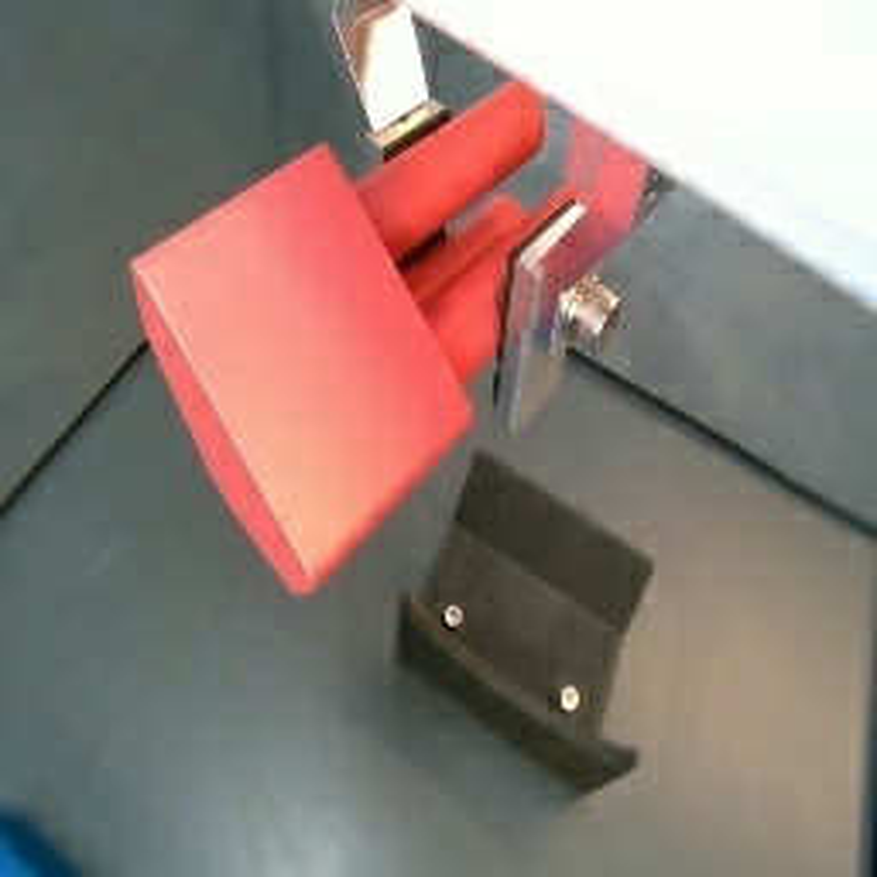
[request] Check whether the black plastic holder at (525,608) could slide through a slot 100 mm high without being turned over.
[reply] Yep
